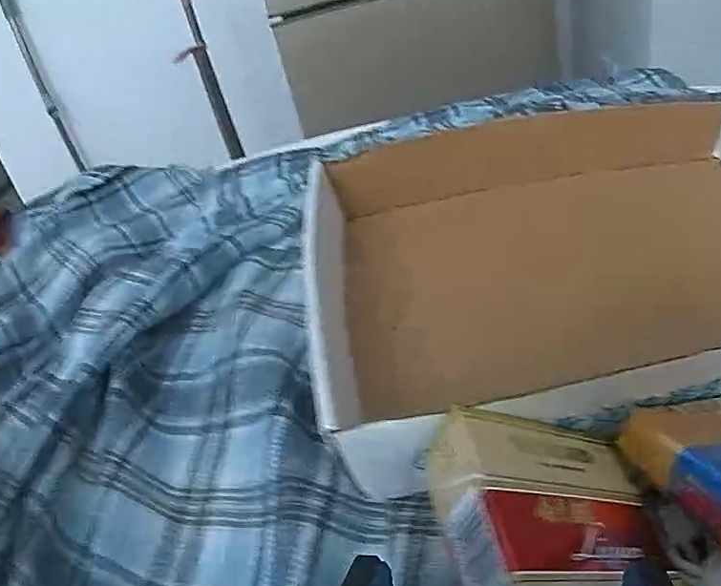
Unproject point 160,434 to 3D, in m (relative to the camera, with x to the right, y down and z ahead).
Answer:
(-0.090, 0.057, 0.244)

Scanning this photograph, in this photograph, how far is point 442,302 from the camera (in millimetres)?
254

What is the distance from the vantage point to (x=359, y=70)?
1.066 metres

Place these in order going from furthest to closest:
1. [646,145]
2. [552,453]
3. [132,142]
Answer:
[132,142] > [646,145] > [552,453]

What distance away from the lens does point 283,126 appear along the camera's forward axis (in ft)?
5.332

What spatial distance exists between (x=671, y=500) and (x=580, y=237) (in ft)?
0.521

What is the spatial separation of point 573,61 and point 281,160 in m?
1.467

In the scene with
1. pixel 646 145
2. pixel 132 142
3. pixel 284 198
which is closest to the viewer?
pixel 646 145

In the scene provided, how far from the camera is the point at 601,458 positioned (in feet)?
0.495

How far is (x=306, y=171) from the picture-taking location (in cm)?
38.0

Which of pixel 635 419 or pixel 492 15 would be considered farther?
pixel 492 15

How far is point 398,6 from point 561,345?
0.945 meters

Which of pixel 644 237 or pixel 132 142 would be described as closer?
pixel 644 237

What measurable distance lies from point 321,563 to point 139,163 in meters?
1.669

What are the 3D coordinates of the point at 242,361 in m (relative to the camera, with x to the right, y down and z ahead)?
(-0.051, 0.027, 0.249)

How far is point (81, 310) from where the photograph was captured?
31.4 cm

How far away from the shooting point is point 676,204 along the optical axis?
27.5cm

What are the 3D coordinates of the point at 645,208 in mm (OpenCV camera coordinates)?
(143, -49, 277)

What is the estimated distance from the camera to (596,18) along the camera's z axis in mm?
1354

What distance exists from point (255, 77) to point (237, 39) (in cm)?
12.5

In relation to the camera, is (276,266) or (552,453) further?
(276,266)

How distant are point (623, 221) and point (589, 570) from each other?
0.670 feet

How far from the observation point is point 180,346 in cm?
29.0
